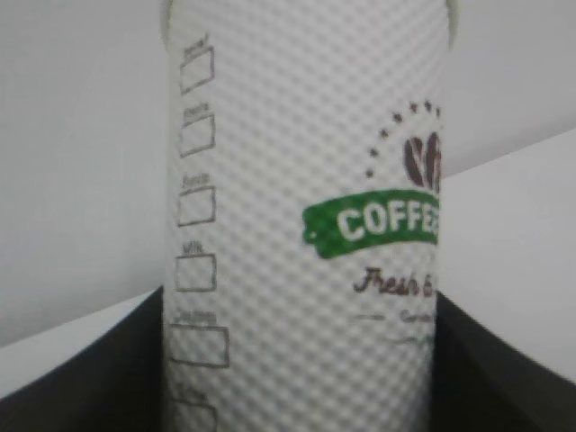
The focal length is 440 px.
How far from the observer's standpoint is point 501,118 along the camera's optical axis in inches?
15.86

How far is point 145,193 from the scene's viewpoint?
257 mm

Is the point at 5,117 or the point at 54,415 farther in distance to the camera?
the point at 5,117

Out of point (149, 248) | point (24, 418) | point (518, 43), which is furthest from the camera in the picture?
point (518, 43)

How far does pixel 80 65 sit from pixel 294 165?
0.18m

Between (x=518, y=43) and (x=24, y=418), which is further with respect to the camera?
(x=518, y=43)

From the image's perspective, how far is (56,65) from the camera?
205 millimetres

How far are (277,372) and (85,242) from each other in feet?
0.69

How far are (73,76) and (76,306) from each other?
0.445ft

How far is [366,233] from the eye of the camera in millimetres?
76

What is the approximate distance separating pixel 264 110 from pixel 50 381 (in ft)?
0.18

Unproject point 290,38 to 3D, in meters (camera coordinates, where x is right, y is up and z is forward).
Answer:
(0.000, 0.027, 0.075)

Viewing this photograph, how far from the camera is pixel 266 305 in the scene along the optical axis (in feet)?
0.25

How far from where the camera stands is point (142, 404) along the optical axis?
8.7 centimetres

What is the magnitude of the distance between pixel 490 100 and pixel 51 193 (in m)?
0.34

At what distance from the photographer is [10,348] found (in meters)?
0.23

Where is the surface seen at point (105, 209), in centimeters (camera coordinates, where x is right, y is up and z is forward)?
(-10.2, -0.4, 24.9)

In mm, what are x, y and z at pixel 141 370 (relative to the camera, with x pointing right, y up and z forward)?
(-28, -33, 86)

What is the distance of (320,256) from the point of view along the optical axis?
2.93 inches

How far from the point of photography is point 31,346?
0.23m

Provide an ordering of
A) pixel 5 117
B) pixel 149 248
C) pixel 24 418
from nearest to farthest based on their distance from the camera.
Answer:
pixel 24 418 < pixel 5 117 < pixel 149 248

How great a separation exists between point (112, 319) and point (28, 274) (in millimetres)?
51

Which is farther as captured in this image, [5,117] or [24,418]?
[5,117]
